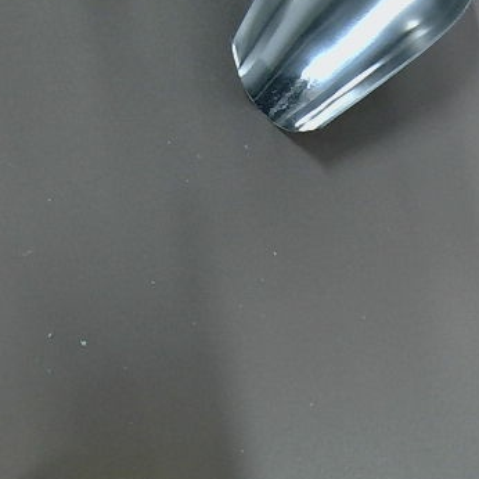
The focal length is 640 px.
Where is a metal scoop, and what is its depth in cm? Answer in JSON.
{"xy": [334, 25], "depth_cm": 34.1}
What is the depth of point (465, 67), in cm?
36.4
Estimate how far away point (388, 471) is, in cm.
36.1
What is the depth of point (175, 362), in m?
0.362
